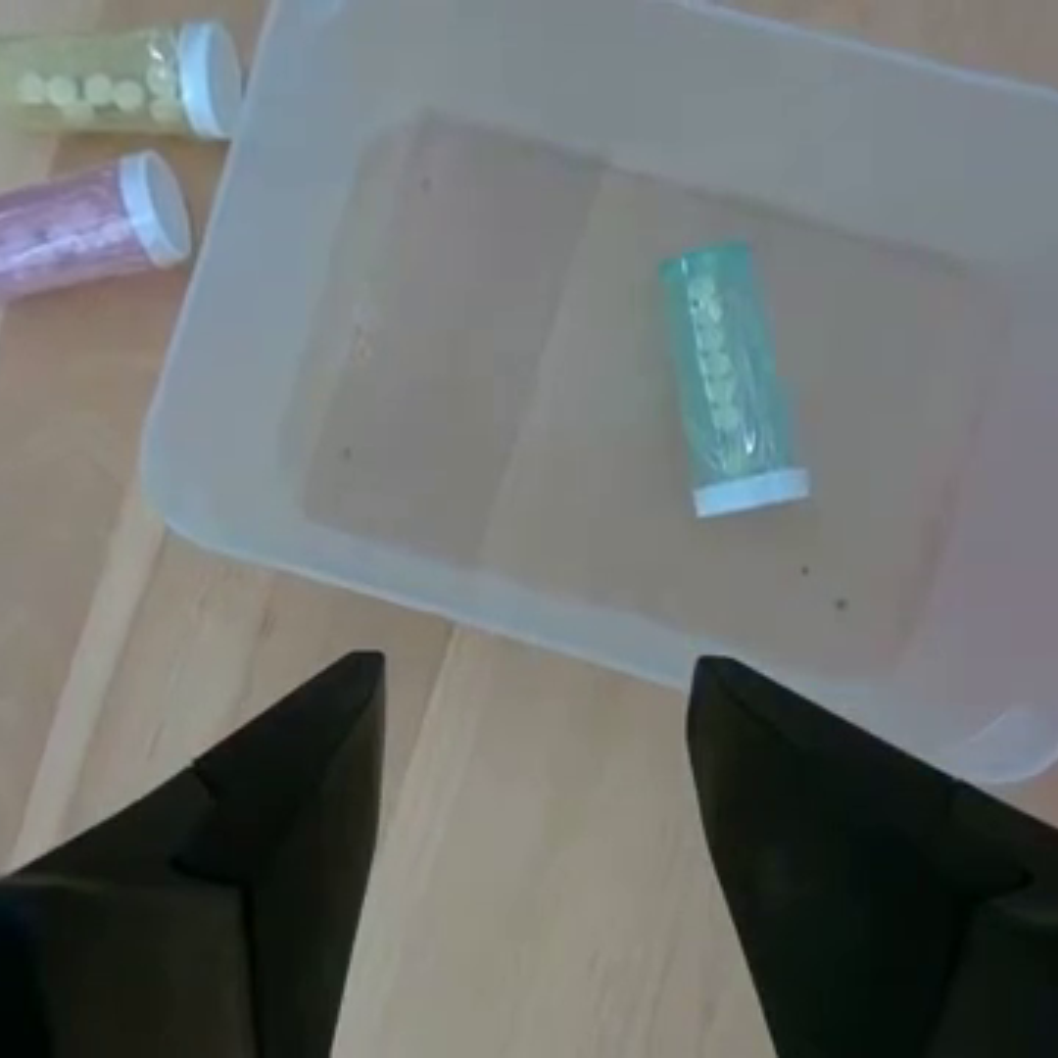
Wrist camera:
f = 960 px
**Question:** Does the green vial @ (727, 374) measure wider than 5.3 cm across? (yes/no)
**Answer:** no

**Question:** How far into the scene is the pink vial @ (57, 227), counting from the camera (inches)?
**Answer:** 9.3 in

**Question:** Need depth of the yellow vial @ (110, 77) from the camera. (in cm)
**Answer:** 24.1 cm

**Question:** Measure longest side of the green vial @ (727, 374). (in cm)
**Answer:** 6.4 cm

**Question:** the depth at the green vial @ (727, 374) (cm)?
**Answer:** 22.3 cm

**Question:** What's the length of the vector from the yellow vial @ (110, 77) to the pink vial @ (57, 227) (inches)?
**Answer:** 1.6 in

